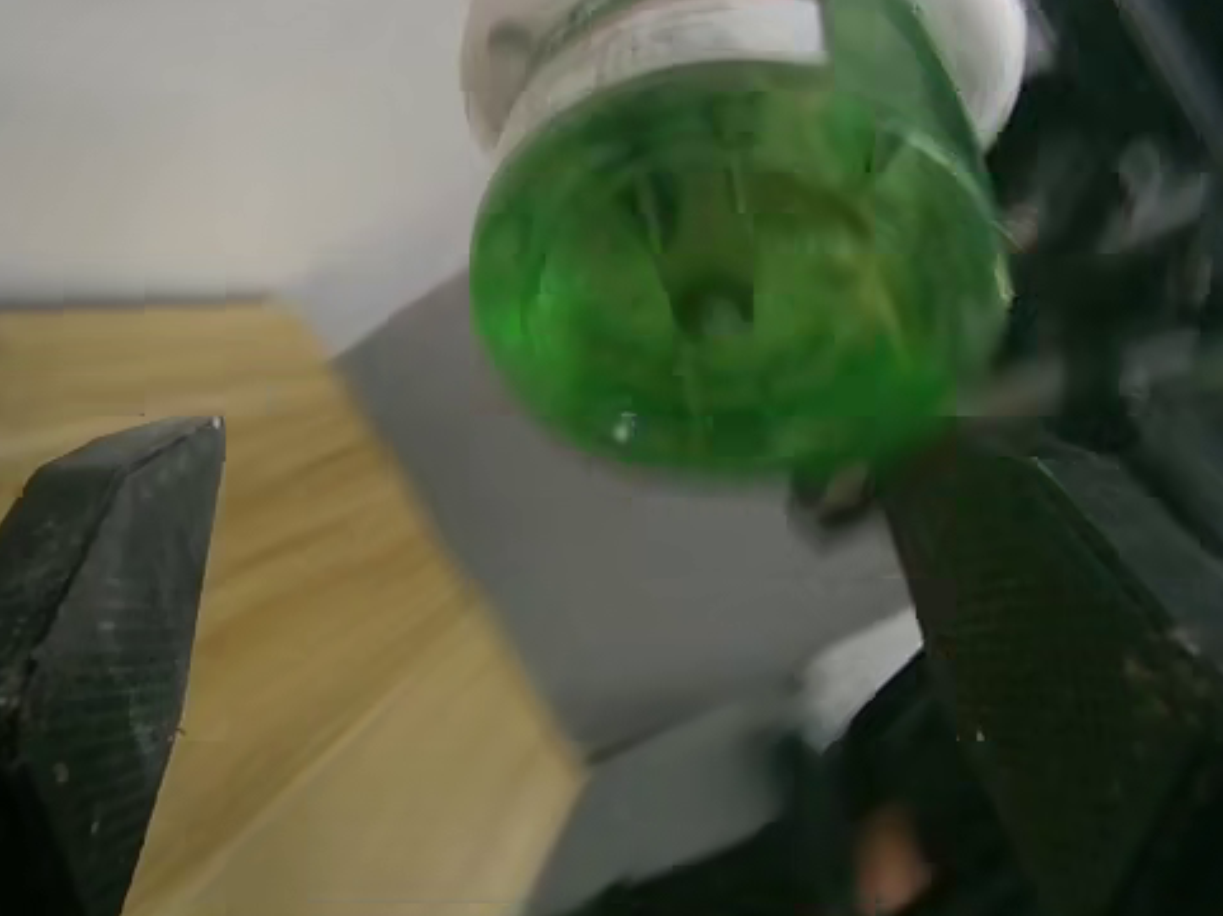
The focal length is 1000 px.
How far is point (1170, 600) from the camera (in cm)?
6.4
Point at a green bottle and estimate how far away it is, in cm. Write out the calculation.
Position in the image: (737, 272)
Opposite edges: (483, 208), (993, 208)
Size in pixels = 993 - 483 = 510 px
Actual size: about 4.1 cm
Distance from the camera = focal length * actual size / size in pixels = 1000 * 4.1 / 510 = 8.0 cm
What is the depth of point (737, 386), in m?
0.087
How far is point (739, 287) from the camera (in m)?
0.083
